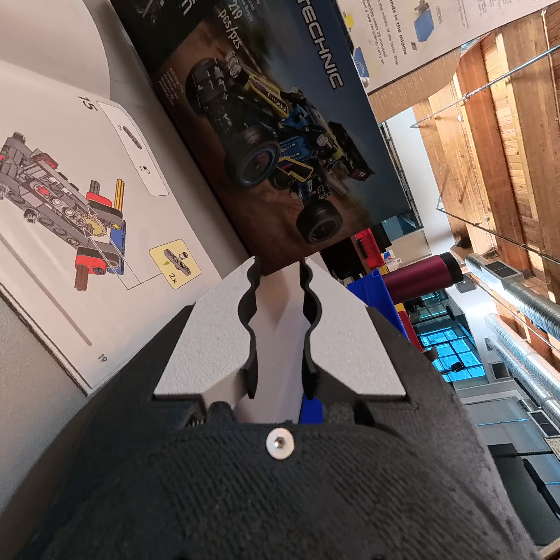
Query: how far away is the booklet @ [91, 212] from the blue bin @ [372, 290]
(Unit: millimeters)
Result: Estimated: 291 millimeters.
Query: The maroon bottle @ [421, 275] and the booklet @ [91, 212]: which is further from the camera?
Result: The maroon bottle.
Query: Could you estimate how far the blue bin @ [372, 290] is from the camera in millimeters?
Result: The camera is 307 millimeters from the blue bin @ [372, 290].
Query: What distance is there between the maroon bottle @ [421, 275] and the spot at [491, 449] in millimeters?
Result: Approximately 6040 millimeters.
Query: Range to the spot at [491, 449] in millimeters?
Result: Depth: 4225 millimeters.
Query: I'm trying to tell which is farther from the camera, the spot at [514, 339] or the spot at [62, 252].
Result: The spot at [514, 339], I'd say.
Query: Let me know the depth of the spot at [264, 292]. (Unit: millimeters)
Result: It's 230 millimeters away.
Query: Ranking the spot at [437, 111] and the spot at [37, 392] by distance from the camera, which comes out farther?
Result: Looks like the spot at [437, 111].
